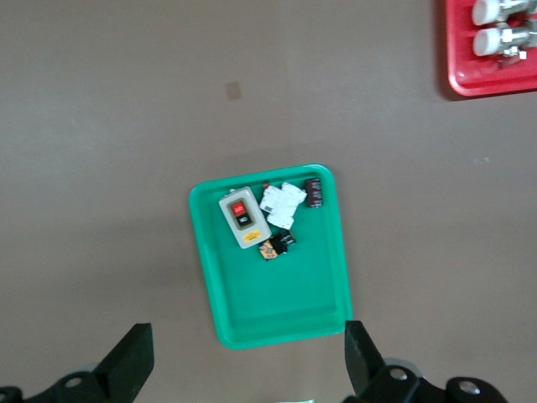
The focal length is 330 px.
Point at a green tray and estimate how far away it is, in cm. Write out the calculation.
Position in the image: (291, 297)
Edges: (258, 173), (287, 341)
Size in the image = √((287 - 258)² + (341 - 173)²) = 170 px
Actual size ≈ 32.9 cm
Distance from the camera = focal length · actual size / size in the image = 330 · 32.9 / 170 = 63.9 cm
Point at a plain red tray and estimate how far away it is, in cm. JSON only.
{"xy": [474, 75], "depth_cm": 58.2}
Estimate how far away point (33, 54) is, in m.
0.56
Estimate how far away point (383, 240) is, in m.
0.63
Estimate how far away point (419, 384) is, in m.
0.10
